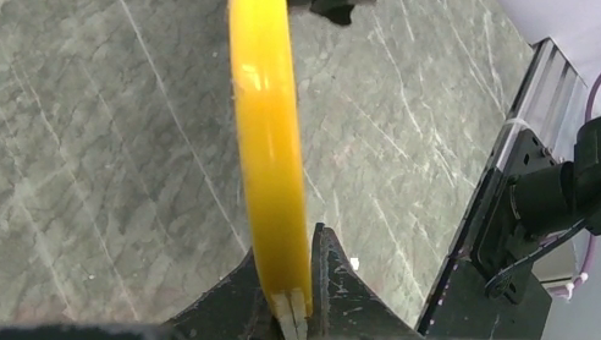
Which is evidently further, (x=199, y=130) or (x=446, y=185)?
(x=446, y=185)

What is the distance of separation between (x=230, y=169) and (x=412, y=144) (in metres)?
0.186

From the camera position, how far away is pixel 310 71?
42.6cm

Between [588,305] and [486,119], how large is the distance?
0.750 feet

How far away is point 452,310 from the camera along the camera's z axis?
1.409 feet

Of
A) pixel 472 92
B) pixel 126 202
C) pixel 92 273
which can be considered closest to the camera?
pixel 92 273

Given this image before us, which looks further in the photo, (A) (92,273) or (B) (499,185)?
(B) (499,185)

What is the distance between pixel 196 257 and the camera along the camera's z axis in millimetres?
324

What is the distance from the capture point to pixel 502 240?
48.1 centimetres

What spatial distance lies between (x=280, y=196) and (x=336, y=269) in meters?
0.042

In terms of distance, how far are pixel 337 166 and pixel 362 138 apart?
0.040m

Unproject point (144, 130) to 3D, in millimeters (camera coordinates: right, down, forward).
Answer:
(-95, -24, 331)

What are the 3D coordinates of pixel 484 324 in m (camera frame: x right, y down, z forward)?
(0.159, 0.133, 0.444)

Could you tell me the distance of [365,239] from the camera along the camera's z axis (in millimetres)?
404

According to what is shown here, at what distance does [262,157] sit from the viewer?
0.219ft

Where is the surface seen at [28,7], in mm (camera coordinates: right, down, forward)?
(-157, -94, 314)

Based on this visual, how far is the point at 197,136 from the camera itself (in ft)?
1.148

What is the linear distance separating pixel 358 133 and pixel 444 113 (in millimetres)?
122

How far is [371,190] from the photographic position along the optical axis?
0.423 meters

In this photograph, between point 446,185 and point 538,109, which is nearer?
point 446,185

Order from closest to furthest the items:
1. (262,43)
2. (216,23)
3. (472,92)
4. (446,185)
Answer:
1. (262,43)
2. (216,23)
3. (446,185)
4. (472,92)

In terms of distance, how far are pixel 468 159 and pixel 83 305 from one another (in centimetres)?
36.8

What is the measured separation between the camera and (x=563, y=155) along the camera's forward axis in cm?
61.3
